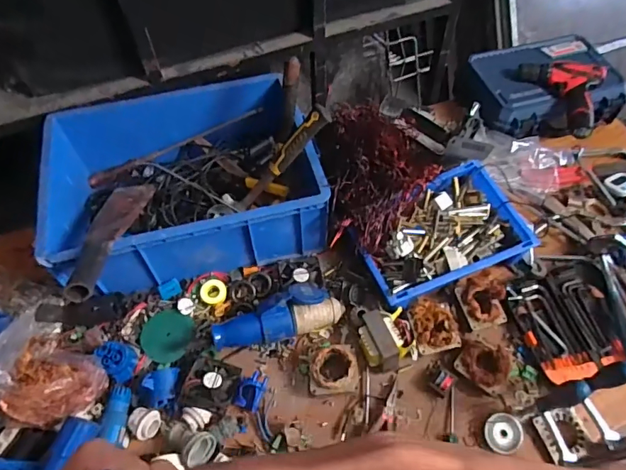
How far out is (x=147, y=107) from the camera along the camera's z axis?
39.58 inches

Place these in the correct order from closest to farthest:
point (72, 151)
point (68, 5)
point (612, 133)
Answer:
1. point (68, 5)
2. point (72, 151)
3. point (612, 133)

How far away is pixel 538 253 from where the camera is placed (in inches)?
37.38

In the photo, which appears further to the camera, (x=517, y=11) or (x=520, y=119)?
(x=517, y=11)

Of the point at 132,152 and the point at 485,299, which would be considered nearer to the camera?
the point at 485,299

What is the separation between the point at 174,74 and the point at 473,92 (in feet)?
2.285

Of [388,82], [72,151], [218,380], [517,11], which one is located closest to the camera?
[218,380]

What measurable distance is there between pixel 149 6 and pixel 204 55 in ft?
0.517

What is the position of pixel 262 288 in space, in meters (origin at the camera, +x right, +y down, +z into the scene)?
(-0.095, 0.101, 0.882)

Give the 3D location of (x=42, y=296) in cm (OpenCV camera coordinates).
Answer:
(-49.3, 11.2, 86.4)

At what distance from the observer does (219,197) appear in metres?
0.940

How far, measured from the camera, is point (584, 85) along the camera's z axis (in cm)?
103.0

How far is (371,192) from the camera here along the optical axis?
83.1cm

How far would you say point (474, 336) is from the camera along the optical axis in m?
0.822

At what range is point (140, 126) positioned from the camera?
1022 mm

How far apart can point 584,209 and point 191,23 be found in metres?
0.906

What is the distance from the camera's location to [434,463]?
9.5 centimetres

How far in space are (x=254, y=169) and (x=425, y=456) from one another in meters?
0.962

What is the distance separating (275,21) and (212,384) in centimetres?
74.7

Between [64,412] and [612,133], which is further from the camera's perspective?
[612,133]

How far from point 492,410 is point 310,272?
0.399 m

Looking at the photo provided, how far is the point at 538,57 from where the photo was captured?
1086 millimetres

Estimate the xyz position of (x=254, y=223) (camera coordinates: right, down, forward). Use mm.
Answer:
(-101, -19, 806)
